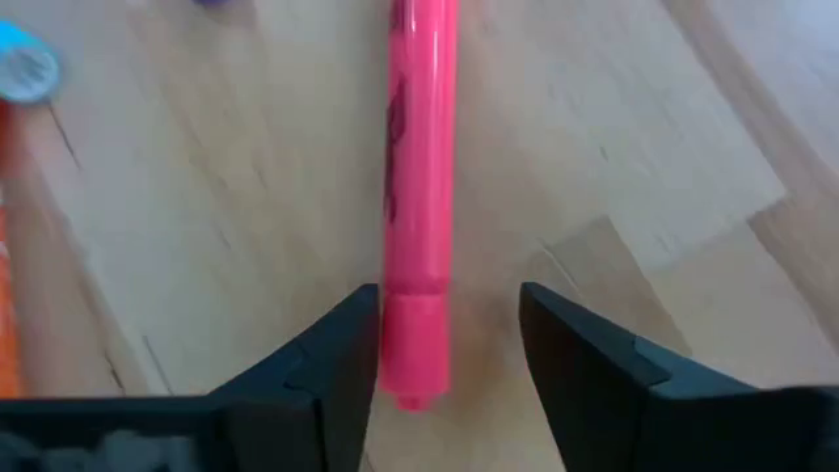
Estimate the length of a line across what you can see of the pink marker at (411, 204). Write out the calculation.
True size: about 1.7 cm
Endpoints: (385, 204), (451, 206)
Apparent size = sqrt((451 - 385)^2 + (206 - 204)^2) = 66 px
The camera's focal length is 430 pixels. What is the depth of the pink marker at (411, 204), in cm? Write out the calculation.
Distance = focal length * true size / apparent size = 430 * 1.7 / 66 = 11.1 cm
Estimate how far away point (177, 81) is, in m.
0.128
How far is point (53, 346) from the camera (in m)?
0.126
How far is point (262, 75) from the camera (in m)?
0.126
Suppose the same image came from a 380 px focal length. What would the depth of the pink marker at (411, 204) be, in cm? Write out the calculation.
Distance = focal length * true size / apparent size = 380 * 1.7 / 66 = 9.8 cm
